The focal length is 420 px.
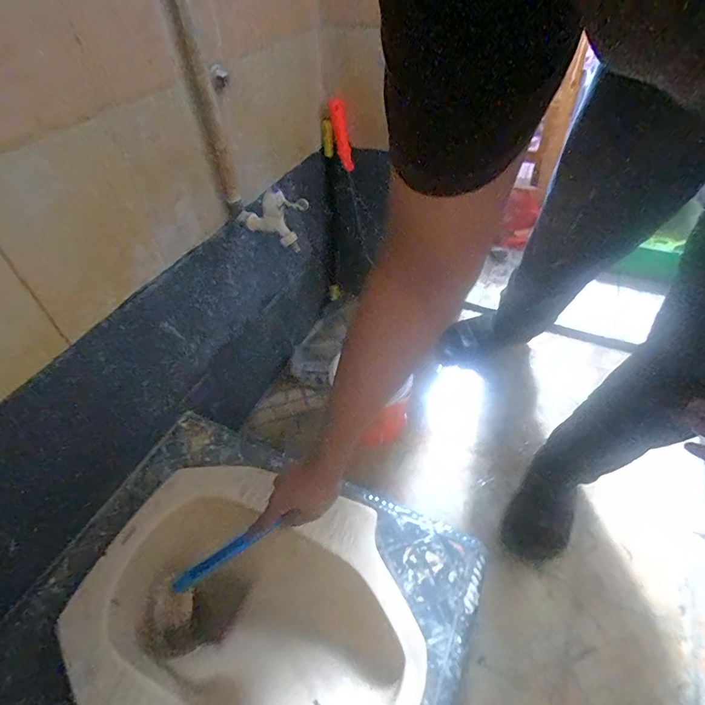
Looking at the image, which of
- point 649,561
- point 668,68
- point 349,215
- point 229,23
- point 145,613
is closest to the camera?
point 668,68

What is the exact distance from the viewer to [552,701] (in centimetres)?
70.8

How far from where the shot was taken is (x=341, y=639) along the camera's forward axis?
61.7 centimetres

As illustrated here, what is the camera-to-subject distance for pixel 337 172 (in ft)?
3.675

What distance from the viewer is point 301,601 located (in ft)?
2.152

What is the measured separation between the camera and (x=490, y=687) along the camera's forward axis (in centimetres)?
72.3

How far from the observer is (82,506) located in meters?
0.729

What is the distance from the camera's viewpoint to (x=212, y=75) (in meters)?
0.710

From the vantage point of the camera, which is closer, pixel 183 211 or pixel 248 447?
pixel 183 211

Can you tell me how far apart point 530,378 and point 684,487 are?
42.2cm

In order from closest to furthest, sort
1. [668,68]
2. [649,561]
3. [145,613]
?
1. [668,68]
2. [145,613]
3. [649,561]

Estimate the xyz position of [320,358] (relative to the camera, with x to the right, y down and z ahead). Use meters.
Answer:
(-0.095, 0.017, 1.229)

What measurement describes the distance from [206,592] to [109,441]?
308mm

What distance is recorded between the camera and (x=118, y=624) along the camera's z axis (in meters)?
0.590

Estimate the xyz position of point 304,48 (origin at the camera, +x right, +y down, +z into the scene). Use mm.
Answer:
(-105, -664, 917)

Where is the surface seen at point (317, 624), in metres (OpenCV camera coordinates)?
(-0.053, 0.411, 0.635)

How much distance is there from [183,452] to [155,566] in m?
0.212

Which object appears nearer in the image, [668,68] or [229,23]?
[668,68]

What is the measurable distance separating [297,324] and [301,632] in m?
0.786

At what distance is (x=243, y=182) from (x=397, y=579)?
31.04 inches

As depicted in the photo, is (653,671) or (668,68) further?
(653,671)

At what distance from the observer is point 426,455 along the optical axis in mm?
1070

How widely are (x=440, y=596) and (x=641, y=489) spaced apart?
633mm
